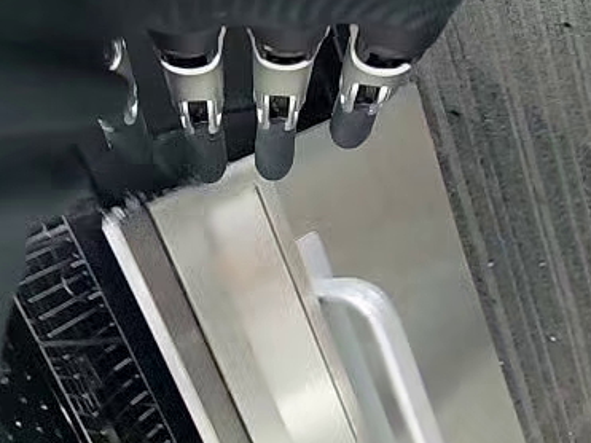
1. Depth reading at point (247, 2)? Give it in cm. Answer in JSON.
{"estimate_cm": 6.9}
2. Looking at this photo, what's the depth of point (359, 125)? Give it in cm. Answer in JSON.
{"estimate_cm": 15.2}
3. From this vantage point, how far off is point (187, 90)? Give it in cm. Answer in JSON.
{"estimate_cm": 12.1}
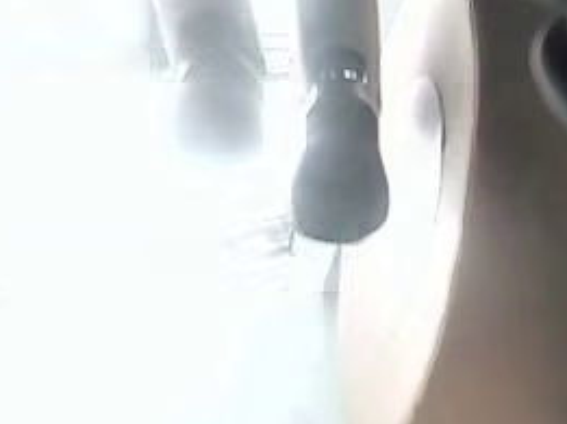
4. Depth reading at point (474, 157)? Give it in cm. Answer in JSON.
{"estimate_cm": 8.8}
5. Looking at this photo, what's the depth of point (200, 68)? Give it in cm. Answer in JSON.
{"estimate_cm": 12.4}
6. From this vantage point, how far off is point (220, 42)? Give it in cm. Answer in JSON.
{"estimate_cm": 12.7}
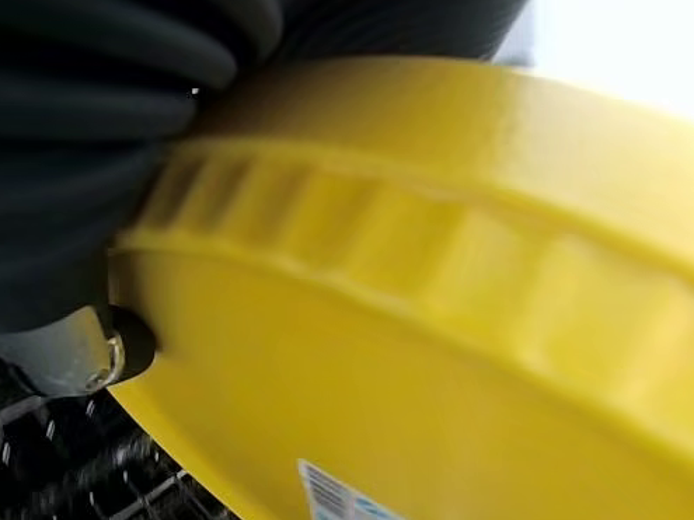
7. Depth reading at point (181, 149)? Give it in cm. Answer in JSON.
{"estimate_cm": 7.2}
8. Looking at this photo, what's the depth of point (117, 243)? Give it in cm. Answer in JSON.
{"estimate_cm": 7.6}
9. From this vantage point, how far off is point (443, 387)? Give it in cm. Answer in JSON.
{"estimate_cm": 7.4}
